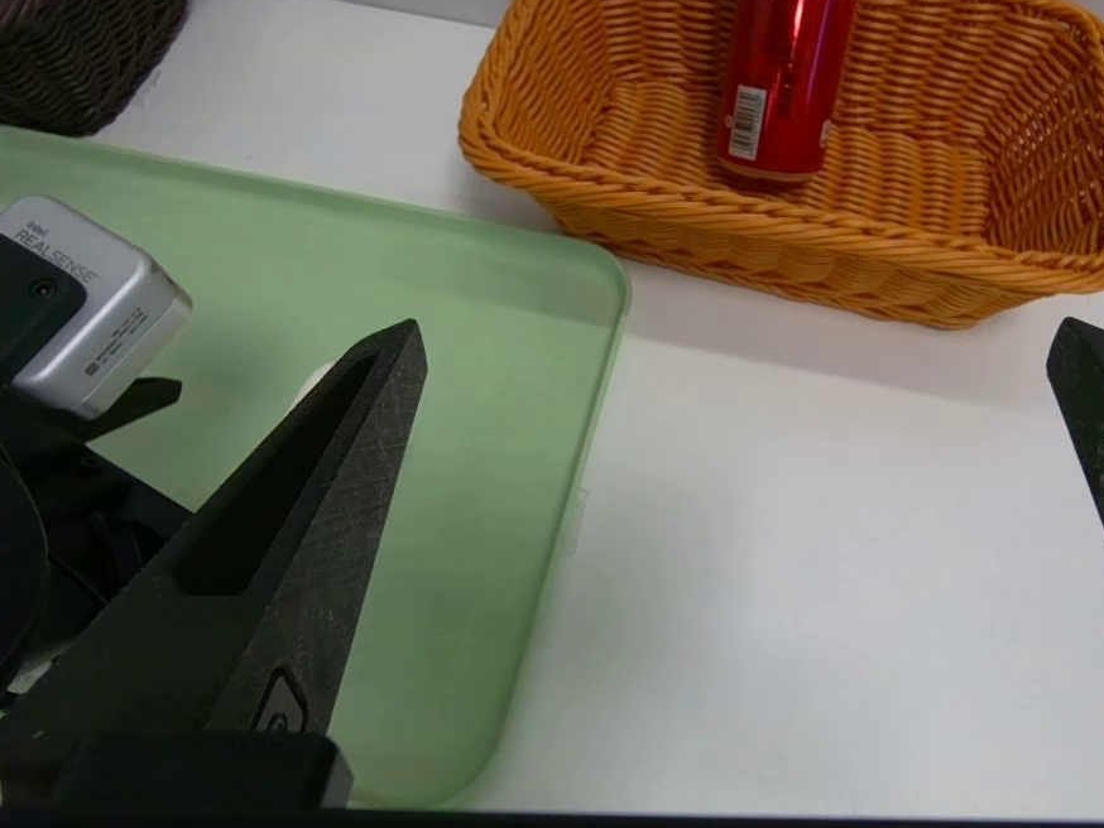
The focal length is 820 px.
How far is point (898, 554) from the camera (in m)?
0.356
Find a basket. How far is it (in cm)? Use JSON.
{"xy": [963, 216], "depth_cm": 44.5}
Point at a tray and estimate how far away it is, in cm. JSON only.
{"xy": [306, 264], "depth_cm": 41.5}
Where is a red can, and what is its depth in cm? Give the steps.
Position in the image: (788, 147)
Endpoints: (734, 36), (844, 56)
Size in pixels = sqrt((844 - 734)**2 + (56 - 36)**2) = 112 px
Actual size ~ 5.4 cm
Depth = focal length * actual size / size in pixels = 820 * 5.4 / 112 = 39.5 cm
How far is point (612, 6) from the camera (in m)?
0.460
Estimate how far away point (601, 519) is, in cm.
35.6
